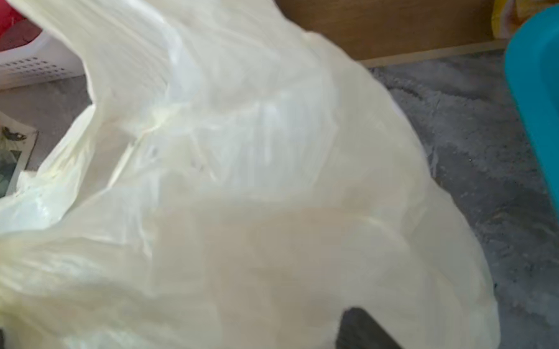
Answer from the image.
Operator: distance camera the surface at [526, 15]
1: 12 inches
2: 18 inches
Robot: 1
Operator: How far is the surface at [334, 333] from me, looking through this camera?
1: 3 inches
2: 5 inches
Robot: 2
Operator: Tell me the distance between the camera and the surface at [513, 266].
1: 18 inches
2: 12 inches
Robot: 2
